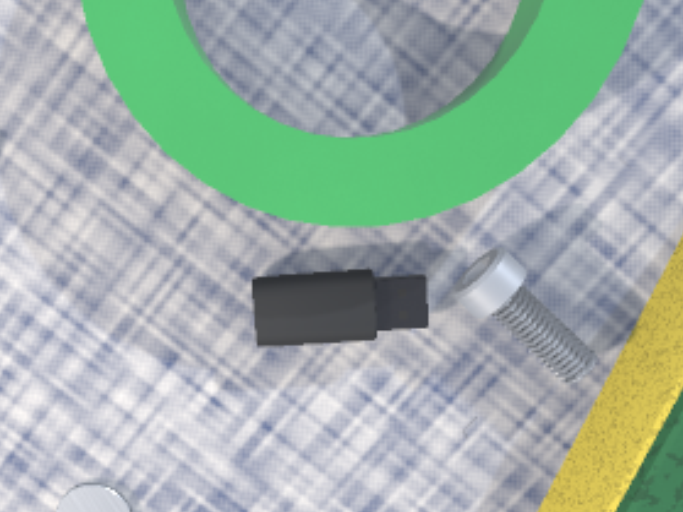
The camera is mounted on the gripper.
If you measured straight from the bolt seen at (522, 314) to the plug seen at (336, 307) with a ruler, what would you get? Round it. 4 cm.
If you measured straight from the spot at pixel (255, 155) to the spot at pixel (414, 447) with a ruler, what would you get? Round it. 8 cm.
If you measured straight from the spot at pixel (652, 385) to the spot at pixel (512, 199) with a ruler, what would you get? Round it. 5 cm.
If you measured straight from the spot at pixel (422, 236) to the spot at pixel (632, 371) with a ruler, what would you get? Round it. 6 cm.
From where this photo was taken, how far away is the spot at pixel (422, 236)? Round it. 21 cm.
